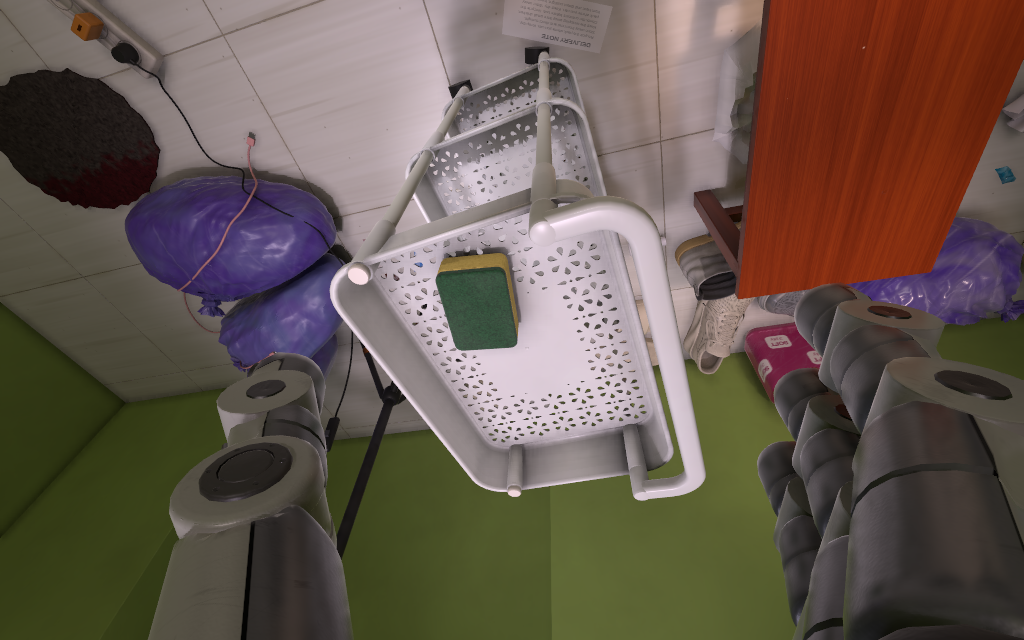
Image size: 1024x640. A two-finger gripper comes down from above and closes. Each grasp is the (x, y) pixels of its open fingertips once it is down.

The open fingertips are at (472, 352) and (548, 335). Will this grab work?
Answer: No

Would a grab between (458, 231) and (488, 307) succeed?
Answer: No

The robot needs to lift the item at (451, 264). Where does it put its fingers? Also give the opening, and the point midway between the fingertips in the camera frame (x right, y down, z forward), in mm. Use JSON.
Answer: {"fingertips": [[432, 282], [518, 259]], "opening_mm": 89, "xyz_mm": [-36, -46, 417]}

